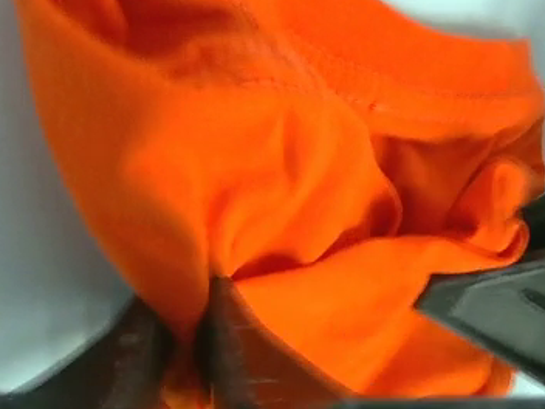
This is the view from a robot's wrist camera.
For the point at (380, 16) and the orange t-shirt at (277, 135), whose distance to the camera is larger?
the point at (380, 16)
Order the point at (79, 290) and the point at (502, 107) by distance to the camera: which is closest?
the point at (79, 290)
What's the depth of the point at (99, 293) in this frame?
13.2 centimetres
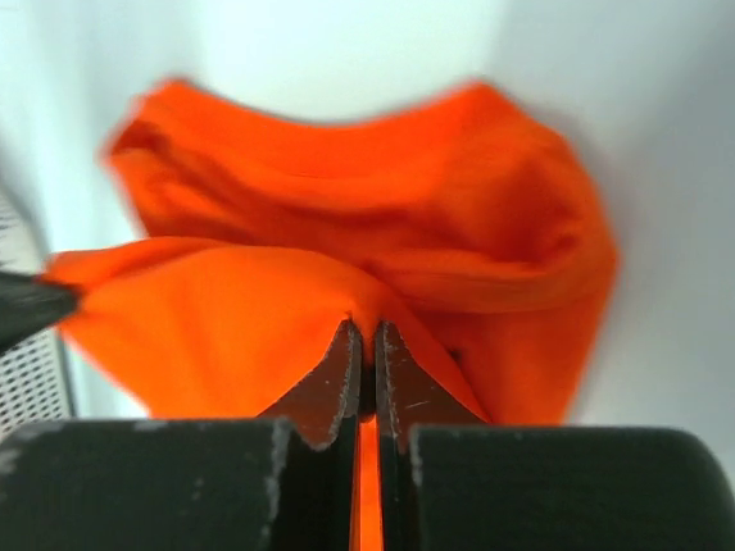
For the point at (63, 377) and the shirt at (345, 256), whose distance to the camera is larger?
the point at (63, 377)
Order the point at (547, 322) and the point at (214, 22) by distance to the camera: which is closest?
the point at (547, 322)
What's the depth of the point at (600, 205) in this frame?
13.1 centimetres
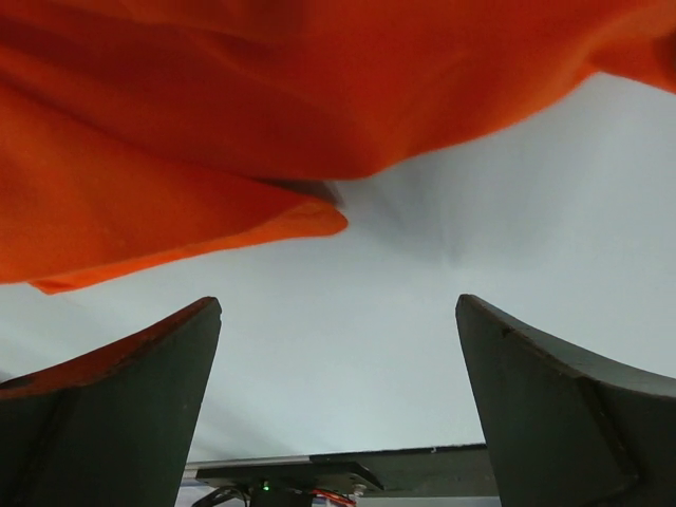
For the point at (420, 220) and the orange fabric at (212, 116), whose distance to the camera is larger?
the point at (420, 220)
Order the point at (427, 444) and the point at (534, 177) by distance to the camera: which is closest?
the point at (534, 177)
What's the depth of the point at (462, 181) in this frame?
13.1 centimetres
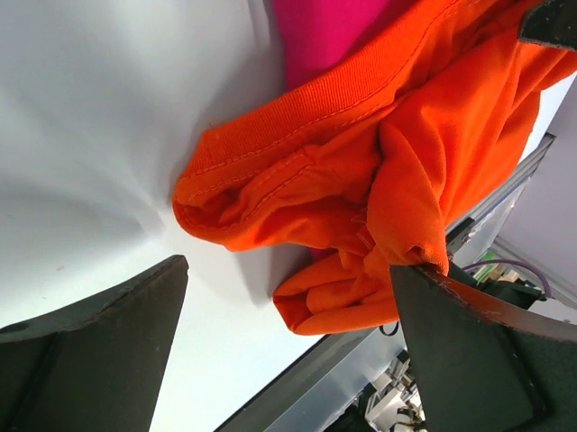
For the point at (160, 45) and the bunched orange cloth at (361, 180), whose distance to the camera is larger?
the bunched orange cloth at (361, 180)
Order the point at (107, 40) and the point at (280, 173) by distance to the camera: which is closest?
the point at (107, 40)
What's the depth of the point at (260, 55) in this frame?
13.9 centimetres
